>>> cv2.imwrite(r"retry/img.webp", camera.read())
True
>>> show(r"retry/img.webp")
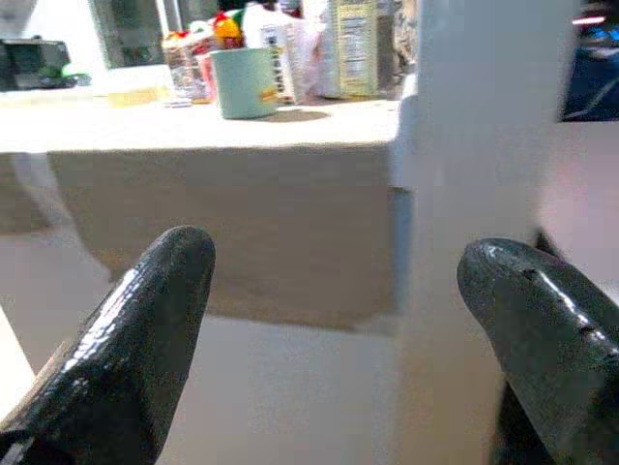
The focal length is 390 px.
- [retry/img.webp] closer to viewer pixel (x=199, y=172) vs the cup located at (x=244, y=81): pixel (x=199, y=172)
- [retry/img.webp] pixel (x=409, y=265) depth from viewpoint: 32.6 cm
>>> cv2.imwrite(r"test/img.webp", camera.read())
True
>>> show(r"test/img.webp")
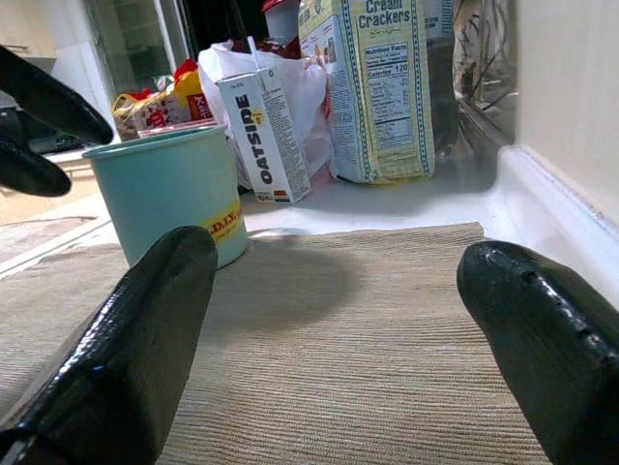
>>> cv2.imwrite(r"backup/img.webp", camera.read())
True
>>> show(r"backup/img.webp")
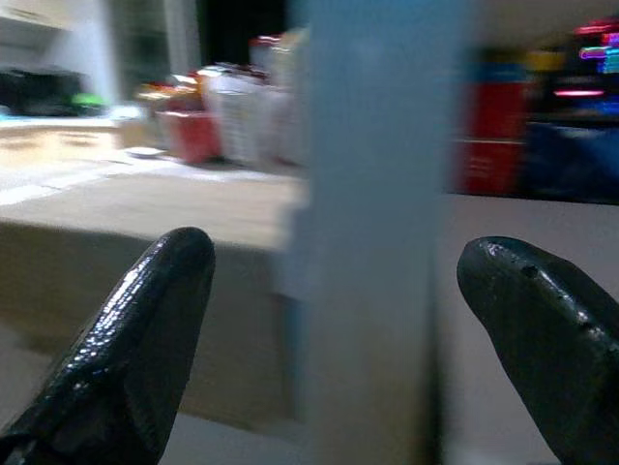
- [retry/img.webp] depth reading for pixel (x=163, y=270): 7.5 cm
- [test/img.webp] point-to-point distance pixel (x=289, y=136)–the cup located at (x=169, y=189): 15.3 cm
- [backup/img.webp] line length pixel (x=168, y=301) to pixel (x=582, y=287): 7.3 cm
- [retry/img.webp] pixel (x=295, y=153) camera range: 30.4 cm
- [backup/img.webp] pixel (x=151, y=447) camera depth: 6.5 cm
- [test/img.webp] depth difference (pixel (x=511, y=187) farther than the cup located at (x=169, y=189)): 3.3 cm
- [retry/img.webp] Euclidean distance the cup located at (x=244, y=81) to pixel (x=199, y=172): 17.9 cm
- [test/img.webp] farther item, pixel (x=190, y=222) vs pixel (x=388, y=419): pixel (x=190, y=222)
